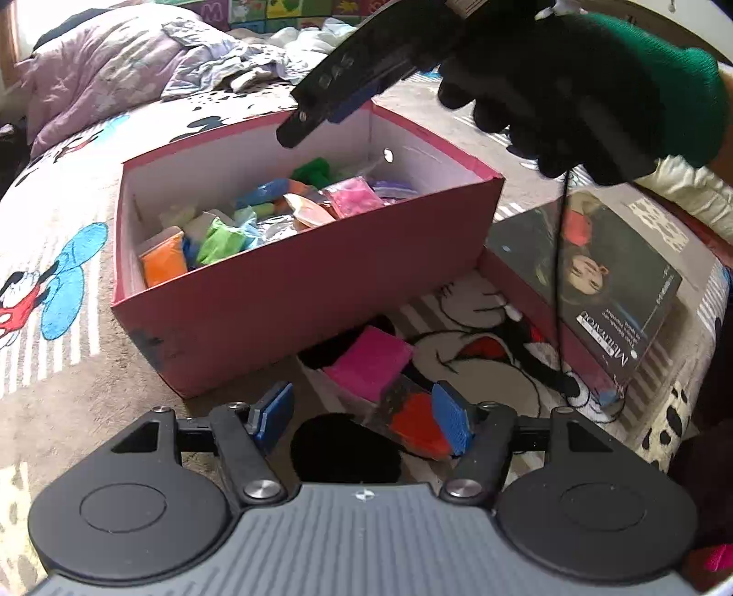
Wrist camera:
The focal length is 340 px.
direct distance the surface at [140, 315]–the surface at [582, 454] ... 18.8 centimeters
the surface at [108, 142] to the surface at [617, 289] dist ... 92.8 centimeters
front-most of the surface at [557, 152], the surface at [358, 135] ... The surface at [557, 152]
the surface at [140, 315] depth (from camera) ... 14.9 centimeters
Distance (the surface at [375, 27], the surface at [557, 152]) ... 10.7 centimeters
